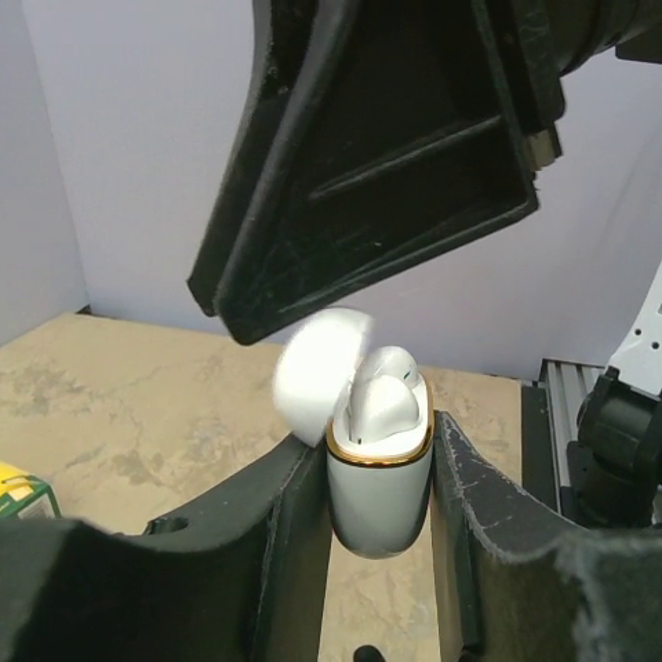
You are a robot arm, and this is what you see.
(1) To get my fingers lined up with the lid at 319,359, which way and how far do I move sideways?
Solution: 1.1 centimeters left
